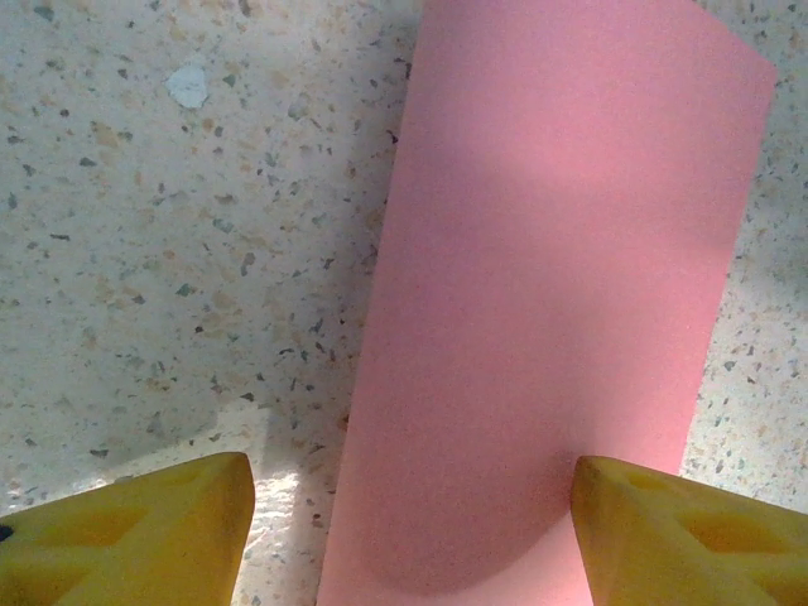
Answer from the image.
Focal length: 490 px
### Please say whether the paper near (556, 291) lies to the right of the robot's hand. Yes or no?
yes

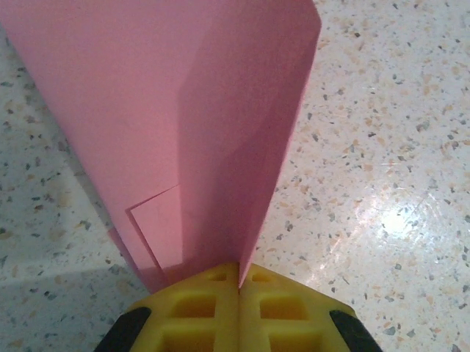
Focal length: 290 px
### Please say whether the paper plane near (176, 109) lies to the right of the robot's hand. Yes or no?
no

